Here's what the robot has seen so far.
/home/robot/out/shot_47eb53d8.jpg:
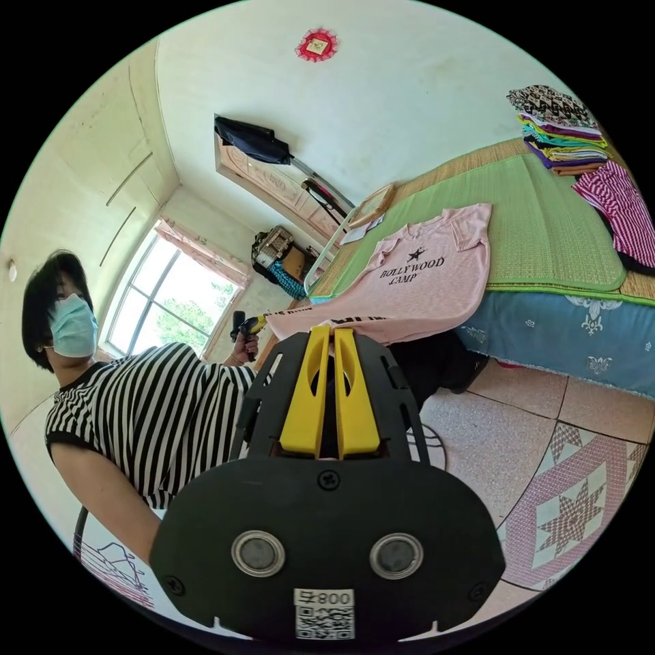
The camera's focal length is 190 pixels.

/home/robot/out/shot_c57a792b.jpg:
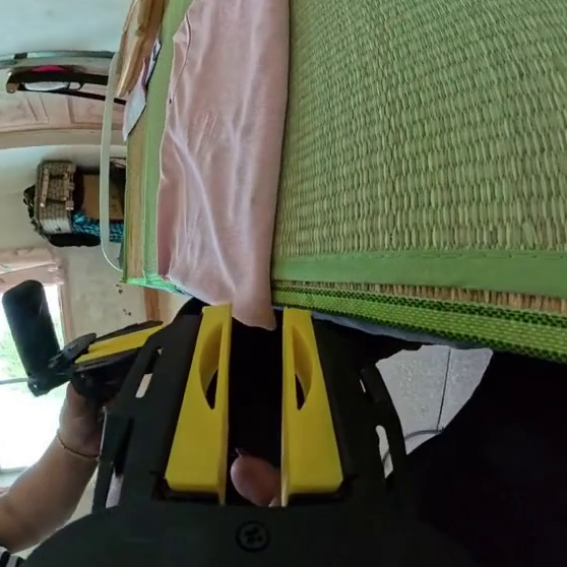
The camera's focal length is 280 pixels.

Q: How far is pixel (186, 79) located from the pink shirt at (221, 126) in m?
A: 0.2
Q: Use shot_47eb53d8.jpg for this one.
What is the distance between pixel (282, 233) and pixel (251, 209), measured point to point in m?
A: 0.7
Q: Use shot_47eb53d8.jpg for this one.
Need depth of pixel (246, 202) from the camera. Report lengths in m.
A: 2.6
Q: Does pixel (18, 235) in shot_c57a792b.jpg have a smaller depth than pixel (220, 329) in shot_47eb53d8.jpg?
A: Yes.
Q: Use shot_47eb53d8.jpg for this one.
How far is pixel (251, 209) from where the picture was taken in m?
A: 2.8
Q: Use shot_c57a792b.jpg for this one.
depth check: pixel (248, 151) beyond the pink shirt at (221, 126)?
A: No.
